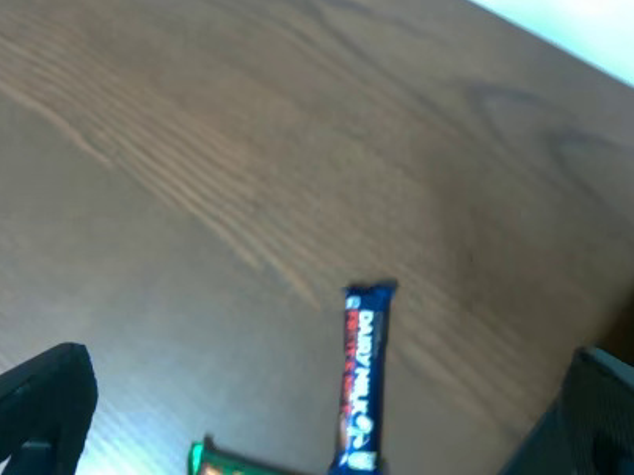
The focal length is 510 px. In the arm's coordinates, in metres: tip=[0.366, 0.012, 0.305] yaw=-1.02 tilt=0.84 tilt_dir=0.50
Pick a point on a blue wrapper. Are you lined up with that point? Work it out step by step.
Blue wrapper: pixel (368, 297)
Going straight down, the gripper lands at: (295, 388)
Gap right in the picture ~ 0.054 m
Gap up in the picture ~ 0.068 m
Picture right, in the arm's axes = (cos(yaw), sin(yaw)) = (cos(-1.02), sin(-1.02)) = (0.523, -0.852)
Picture up, in the arm's axes = (-sin(yaw), cos(yaw)) = (0.852, 0.523)
Move = gap right * picture right + gap up * picture up = 0.054 * (0.523, -0.852) + 0.068 * (0.852, 0.523) = (0.086, -0.010) m
Goal = tip + move = (0.366, 0.012) + (0.086, -0.010) = (0.452, 0.002) m
Distance to move = sqrt(0.086**2 + (-0.010)**2) = 0.087 m
Lined up (within 0.02 m)? 0.087 >= 0.02, so no
